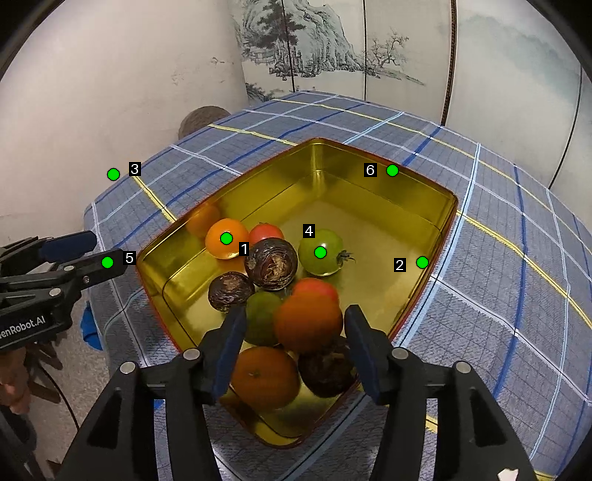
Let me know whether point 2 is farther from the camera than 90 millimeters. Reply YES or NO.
YES
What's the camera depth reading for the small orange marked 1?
about 182 millimeters
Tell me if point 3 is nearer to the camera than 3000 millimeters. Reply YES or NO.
YES
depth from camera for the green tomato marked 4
about 163 millimeters
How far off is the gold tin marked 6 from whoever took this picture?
about 203 millimeters
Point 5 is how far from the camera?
about 108 millimeters
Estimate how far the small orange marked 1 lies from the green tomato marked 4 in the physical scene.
about 78 millimeters
